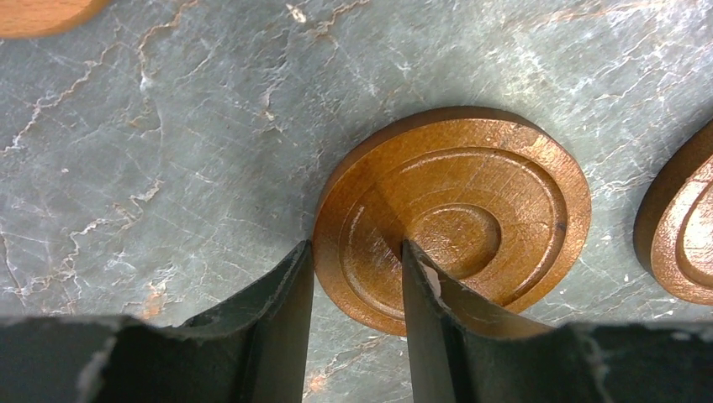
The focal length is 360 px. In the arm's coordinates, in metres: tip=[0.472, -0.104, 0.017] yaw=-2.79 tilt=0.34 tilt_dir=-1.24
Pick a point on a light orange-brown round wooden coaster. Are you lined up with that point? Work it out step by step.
Light orange-brown round wooden coaster: pixel (33, 18)
Spot straight below the gripper: (357, 248)
Error right in the image ~ -0.086 m
Error up in the image ~ 0.085 m
Image right, in the arm's axes = (cos(yaw), sin(yaw)) = (cos(-2.79), sin(-2.79)) = (-0.939, -0.344)
Image up, in the arm's axes = (-sin(yaw), cos(yaw)) = (0.344, -0.939)
Move = error right * image right + error up * image up = -0.086 * (-0.939, -0.344) + 0.085 * (0.344, -0.939) = (0.110, -0.050) m
Target = tip + move = (0.472, -0.104) + (0.110, -0.050) = (0.582, -0.154) m
Distance to move = sqrt(0.110**2 + (-0.050)**2) = 0.121 m
Lined up (within 0.02 m)? 0.121 >= 0.02, so no
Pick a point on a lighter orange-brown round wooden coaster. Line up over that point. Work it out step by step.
Lighter orange-brown round wooden coaster: pixel (462, 182)
Spot straight below the gripper: (357, 248)
Error right in the image ~ 0.038 m
Error up in the image ~ 0.032 m
Image right, in the arm's axes = (cos(yaw), sin(yaw)) = (cos(-2.79), sin(-2.79)) = (-0.939, -0.344)
Image up, in the arm's axes = (-sin(yaw), cos(yaw)) = (0.344, -0.939)
Move = error right * image right + error up * image up = 0.038 * (-0.939, -0.344) + 0.032 * (0.344, -0.939) = (-0.025, -0.043) m
Target = tip + move = (0.472, -0.104) + (-0.025, -0.043) = (0.447, -0.147) m
Distance to move = sqrt((-0.025)**2 + (-0.043)**2) = 0.050 m
Already lined up (within 0.02 m)? 0.050 >= 0.02, so no
